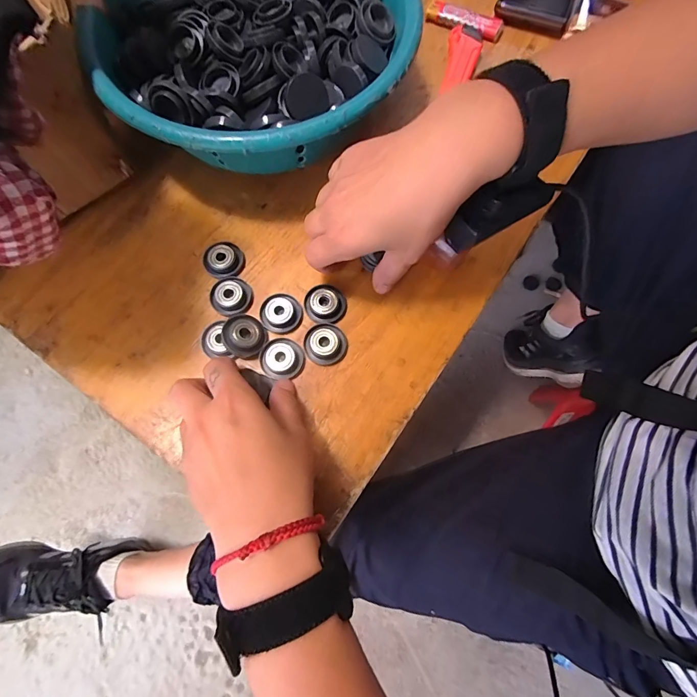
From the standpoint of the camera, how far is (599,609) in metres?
0.346

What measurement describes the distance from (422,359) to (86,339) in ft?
0.876

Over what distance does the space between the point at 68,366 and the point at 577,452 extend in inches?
19.66

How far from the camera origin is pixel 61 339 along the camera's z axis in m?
0.311

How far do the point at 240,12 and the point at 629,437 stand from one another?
1.639 ft

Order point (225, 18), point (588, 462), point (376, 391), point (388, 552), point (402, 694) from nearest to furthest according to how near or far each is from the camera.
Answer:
1. point (376, 391)
2. point (225, 18)
3. point (588, 462)
4. point (388, 552)
5. point (402, 694)

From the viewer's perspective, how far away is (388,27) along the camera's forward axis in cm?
32.5

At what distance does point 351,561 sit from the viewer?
1.600 feet

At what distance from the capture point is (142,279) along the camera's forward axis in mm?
328

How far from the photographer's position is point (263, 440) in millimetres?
220

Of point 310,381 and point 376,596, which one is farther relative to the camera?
point 376,596

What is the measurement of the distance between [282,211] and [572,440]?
403 millimetres

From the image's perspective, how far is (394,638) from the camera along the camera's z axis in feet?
2.252

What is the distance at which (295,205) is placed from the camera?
350mm

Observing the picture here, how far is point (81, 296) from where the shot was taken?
0.324m

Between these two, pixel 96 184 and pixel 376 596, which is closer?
pixel 96 184

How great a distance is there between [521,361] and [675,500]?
469 millimetres

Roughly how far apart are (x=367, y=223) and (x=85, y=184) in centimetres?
26.1

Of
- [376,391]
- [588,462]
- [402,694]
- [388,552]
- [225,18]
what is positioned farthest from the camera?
[402,694]

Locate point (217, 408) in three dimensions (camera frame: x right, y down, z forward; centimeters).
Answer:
(-7.5, 3.5, 22.5)

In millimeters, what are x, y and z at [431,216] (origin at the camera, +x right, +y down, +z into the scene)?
(46, -74, 220)

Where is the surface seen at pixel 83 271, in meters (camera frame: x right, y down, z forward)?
(-0.224, -0.065, 0.331)
